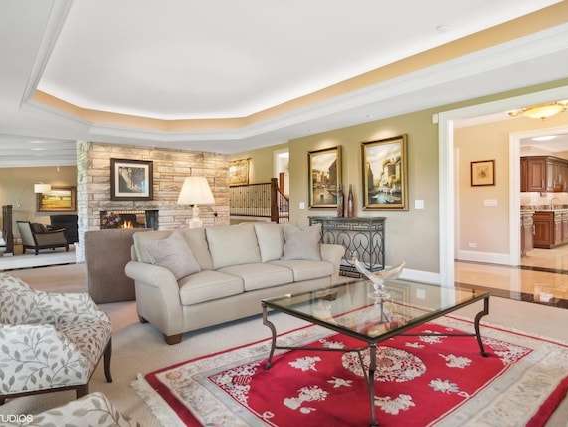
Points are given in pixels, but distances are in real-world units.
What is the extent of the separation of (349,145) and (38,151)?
8.03m

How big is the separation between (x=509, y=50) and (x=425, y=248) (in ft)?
8.71

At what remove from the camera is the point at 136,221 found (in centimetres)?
747

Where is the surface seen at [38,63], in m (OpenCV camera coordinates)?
(-2.42, -1.48, 3.47)

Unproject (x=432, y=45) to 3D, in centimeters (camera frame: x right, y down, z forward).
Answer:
(161, -181, 397)

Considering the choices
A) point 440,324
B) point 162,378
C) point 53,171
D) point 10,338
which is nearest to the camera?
point 10,338

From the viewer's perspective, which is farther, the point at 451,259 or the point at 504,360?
the point at 451,259

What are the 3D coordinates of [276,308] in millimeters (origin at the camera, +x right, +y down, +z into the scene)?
(-55, 640, 2433)

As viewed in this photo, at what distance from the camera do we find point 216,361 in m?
2.53

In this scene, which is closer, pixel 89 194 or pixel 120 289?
pixel 120 289

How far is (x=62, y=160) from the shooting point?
34.7ft

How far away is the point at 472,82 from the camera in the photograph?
3.97 meters

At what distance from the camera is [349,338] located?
292cm

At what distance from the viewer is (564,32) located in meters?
3.11

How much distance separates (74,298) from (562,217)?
34.1 feet

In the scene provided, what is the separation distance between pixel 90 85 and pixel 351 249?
4.66m

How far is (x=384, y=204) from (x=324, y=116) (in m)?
1.62

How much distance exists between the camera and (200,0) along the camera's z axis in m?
2.97

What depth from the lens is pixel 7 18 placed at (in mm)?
2533

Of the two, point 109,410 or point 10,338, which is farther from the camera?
point 10,338

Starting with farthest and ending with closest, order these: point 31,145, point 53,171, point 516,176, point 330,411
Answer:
point 53,171 → point 31,145 → point 516,176 → point 330,411

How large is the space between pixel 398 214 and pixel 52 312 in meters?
4.62

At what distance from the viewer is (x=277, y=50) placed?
400 cm
